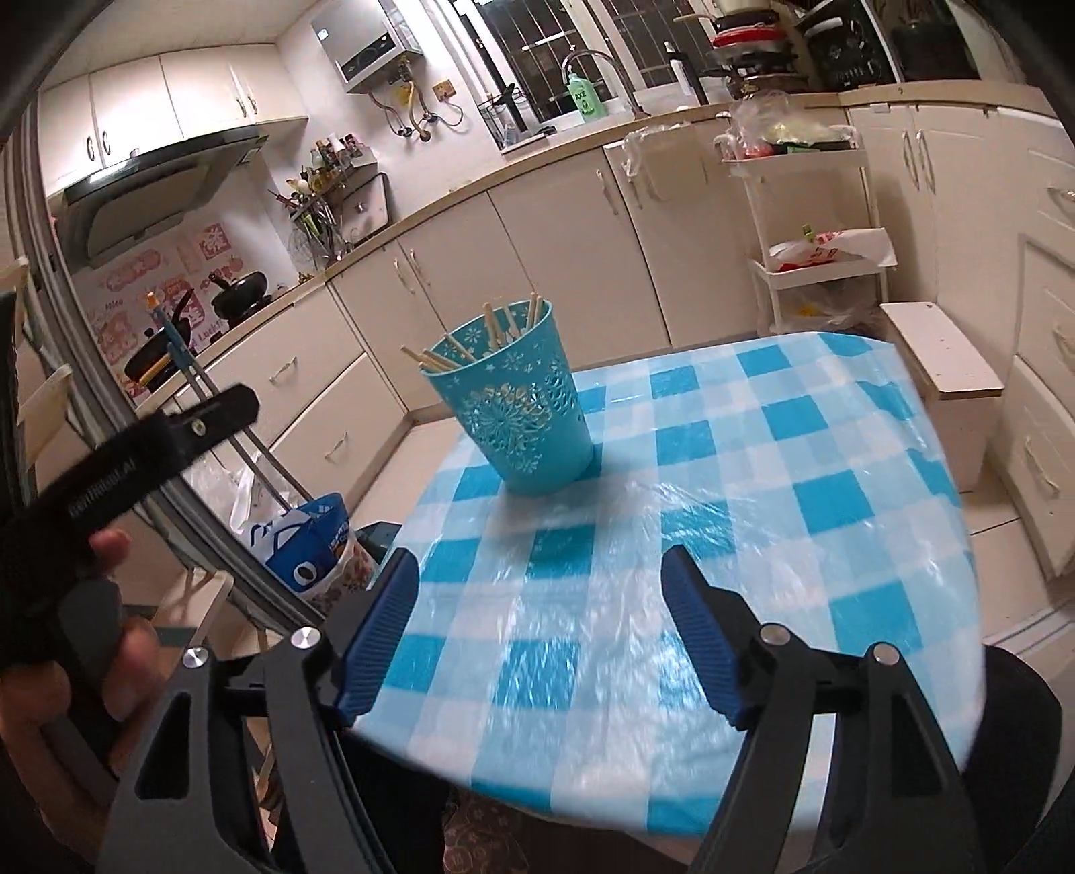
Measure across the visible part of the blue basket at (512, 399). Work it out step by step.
Physical span ≈ 19.3 cm
Opposite edges: (481, 317), (534, 494)
Span in the image = √((534 - 481)² + (494 - 317)²) = 185 px
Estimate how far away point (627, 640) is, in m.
0.26
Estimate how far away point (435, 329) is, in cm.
145.4
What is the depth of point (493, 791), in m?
0.19
